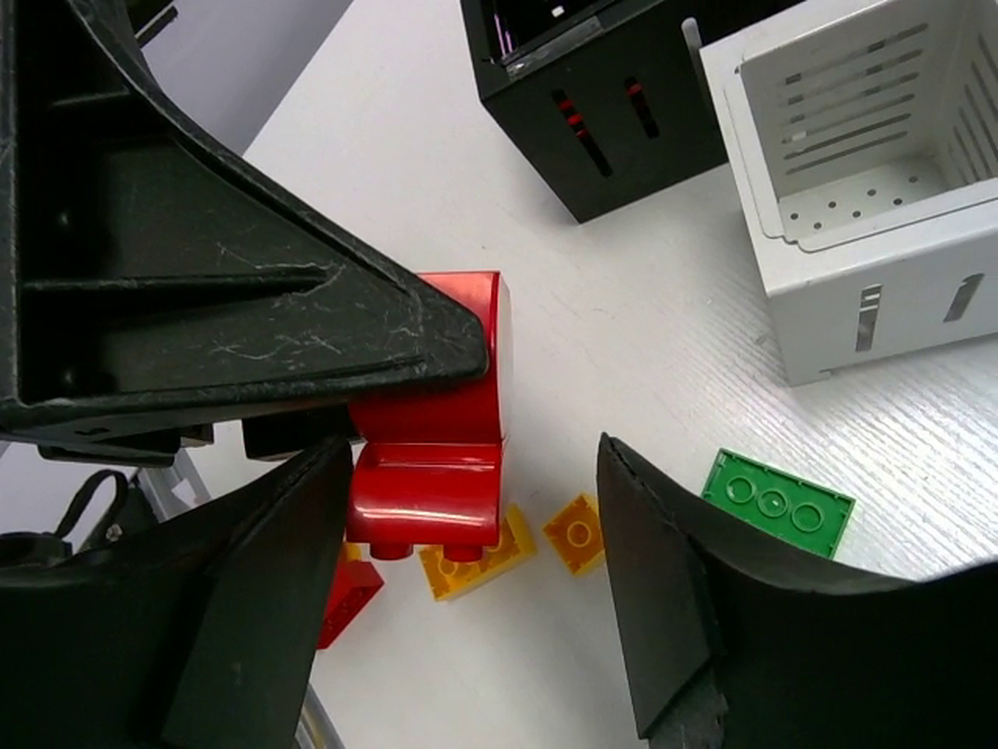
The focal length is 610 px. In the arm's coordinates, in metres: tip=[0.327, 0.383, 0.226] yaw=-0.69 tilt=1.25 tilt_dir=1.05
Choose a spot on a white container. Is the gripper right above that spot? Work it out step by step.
White container: pixel (858, 105)
Spot straight below the gripper: (473, 451)
Error right in the image ≈ 0.112 m
Error up in the image ≈ 0.157 m
Image right, in the arm's axes = (cos(yaw), sin(yaw)) = (cos(-0.69), sin(-0.69)) = (0.771, -0.637)
Image up, in the arm's axes = (-sin(yaw), cos(yaw)) = (0.637, 0.771)
Move = error right * image right + error up * image up = 0.112 * (0.771, -0.637) + 0.157 * (0.637, 0.771) = (0.186, 0.050) m
Goal = tip + move = (0.327, 0.383) + (0.186, 0.050) = (0.513, 0.433) m
Length of the move = sqrt(0.186^2 + 0.050^2) = 0.193 m
Lined up (within 0.02 m)? 0.193 >= 0.02, so no
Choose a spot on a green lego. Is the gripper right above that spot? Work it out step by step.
Green lego: pixel (802, 514)
Spot straight below the gripper: (473, 451)
Error right in the image ≈ 0.065 m
Error up in the image ≈ 0.002 m
Image right, in the arm's axes = (cos(yaw), sin(yaw)) = (cos(-0.69), sin(-0.69)) = (0.771, -0.637)
Image up, in the arm's axes = (-sin(yaw), cos(yaw)) = (0.637, 0.771)
Move = error right * image right + error up * image up = 0.065 * (0.771, -0.637) + 0.002 * (0.637, 0.771) = (0.051, -0.040) m
Goal = tip + move = (0.327, 0.383) + (0.051, -0.040) = (0.378, 0.343) m
Length of the move = sqrt(0.051^2 + (-0.040)^2) = 0.065 m
Lined up (within 0.02 m)? 0.065 >= 0.02, so no
